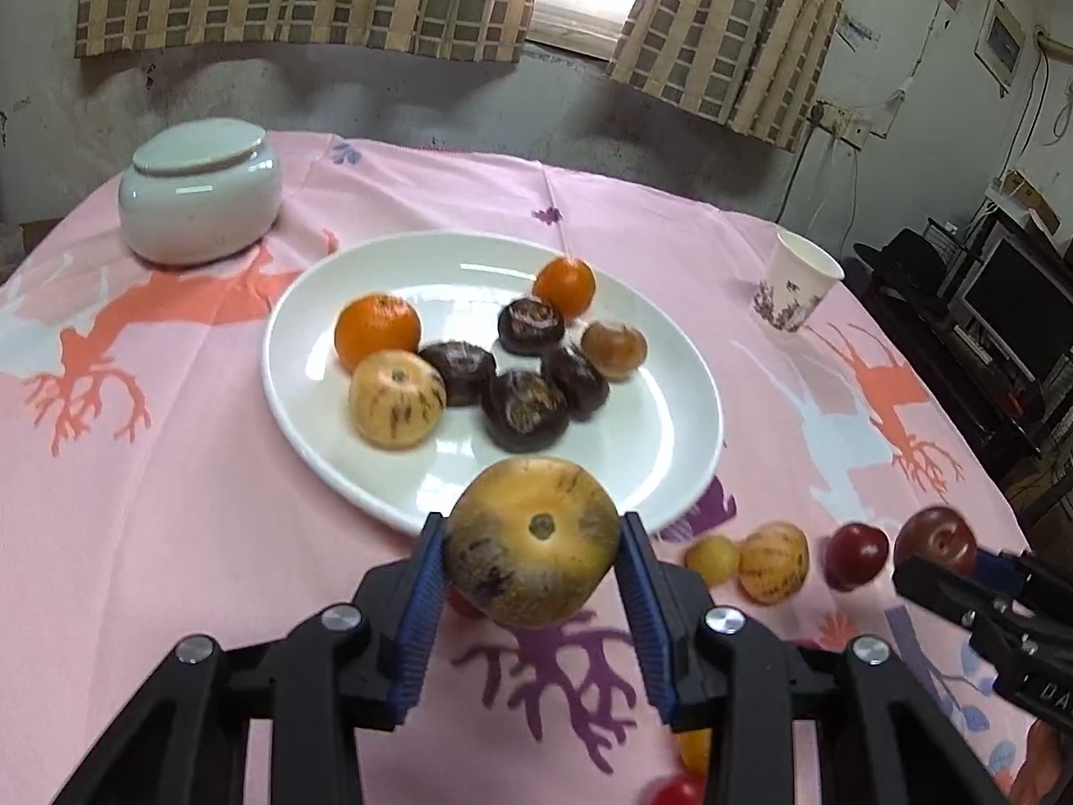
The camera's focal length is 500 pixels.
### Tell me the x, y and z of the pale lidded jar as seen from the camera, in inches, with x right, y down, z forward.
(-8.7, -5.4, 10.5)

